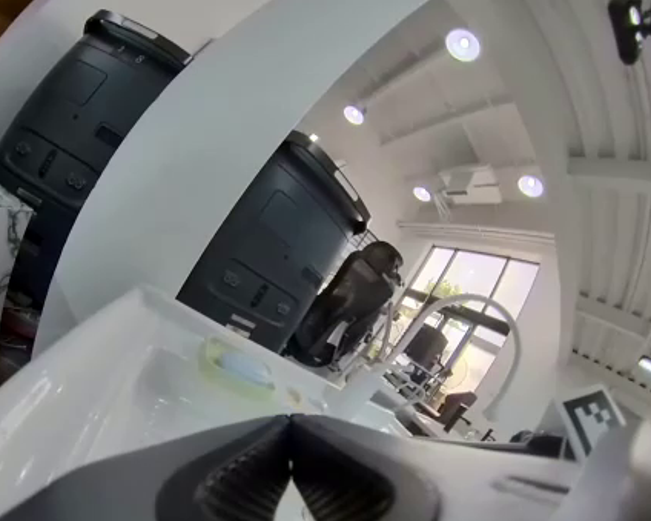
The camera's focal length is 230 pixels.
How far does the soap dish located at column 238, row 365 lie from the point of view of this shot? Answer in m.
About 0.288 m from the camera.
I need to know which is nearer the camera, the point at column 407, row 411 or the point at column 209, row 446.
The point at column 209, row 446 sits closer.
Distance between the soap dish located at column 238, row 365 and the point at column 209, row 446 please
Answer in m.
It's about 0.258 m.
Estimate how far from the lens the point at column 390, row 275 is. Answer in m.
The depth is 1.340 m.
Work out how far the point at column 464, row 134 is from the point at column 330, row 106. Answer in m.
approx 3.041 m
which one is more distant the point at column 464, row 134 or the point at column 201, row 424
The farther one is the point at column 464, row 134.
